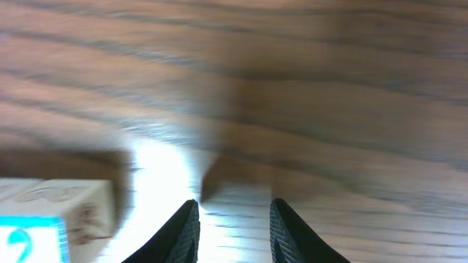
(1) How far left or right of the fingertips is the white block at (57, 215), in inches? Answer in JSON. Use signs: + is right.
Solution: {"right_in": -2.4}
